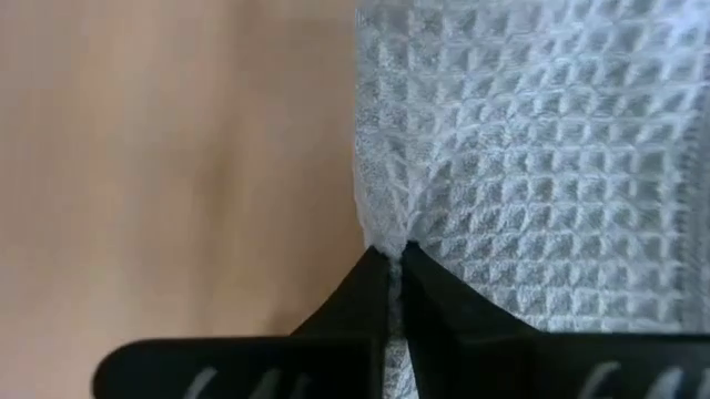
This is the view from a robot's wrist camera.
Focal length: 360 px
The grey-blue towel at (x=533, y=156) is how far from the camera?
116 millimeters
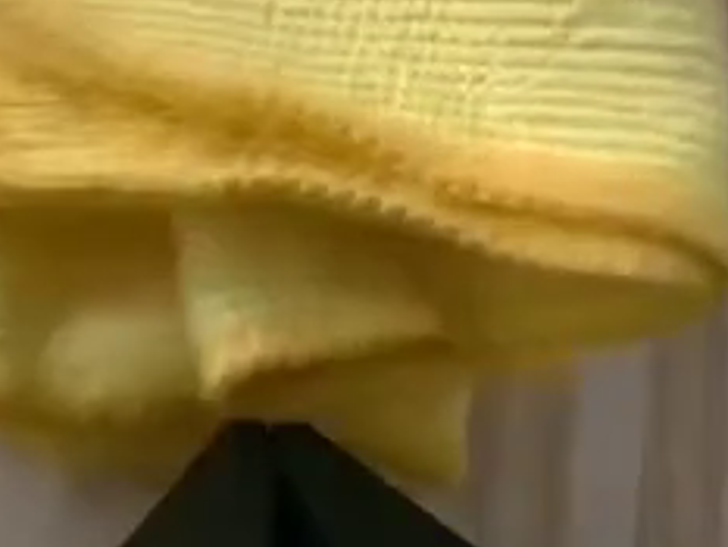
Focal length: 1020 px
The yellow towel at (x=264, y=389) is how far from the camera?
100 millimeters
